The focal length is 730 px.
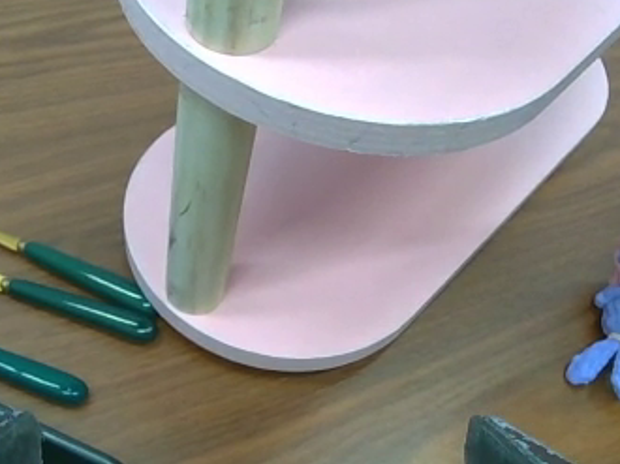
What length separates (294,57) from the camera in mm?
240

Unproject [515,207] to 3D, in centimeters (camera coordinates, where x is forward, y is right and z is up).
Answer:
(45.4, 12.5, 1.4)

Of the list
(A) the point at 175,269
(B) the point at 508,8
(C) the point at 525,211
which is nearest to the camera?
(B) the point at 508,8

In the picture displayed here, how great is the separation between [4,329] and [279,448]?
15.4cm

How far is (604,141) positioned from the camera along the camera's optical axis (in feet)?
1.791

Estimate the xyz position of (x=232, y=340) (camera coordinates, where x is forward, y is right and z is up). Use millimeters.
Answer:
(359, -39, -54)

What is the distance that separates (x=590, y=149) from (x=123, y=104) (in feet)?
1.079

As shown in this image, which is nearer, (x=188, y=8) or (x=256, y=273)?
(x=188, y=8)

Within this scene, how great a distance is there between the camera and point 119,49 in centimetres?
50.9

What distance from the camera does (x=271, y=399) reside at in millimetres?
375

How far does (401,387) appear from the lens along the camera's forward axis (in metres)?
0.394

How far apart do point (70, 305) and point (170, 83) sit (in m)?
0.186

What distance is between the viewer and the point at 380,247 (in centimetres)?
41.3

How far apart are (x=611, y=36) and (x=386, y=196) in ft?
0.565

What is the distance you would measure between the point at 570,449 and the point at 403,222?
0.511 ft

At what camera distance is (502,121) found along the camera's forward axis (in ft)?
0.808

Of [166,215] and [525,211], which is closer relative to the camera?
[166,215]

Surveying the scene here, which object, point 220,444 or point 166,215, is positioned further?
point 166,215

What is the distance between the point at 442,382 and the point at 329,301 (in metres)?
0.080

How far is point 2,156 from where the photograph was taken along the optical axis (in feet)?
1.430

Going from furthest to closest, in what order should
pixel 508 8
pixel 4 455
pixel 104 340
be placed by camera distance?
pixel 104 340, pixel 508 8, pixel 4 455

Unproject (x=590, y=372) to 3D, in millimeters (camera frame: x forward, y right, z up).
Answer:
(408, 158, -80)

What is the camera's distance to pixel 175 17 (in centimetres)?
24.0
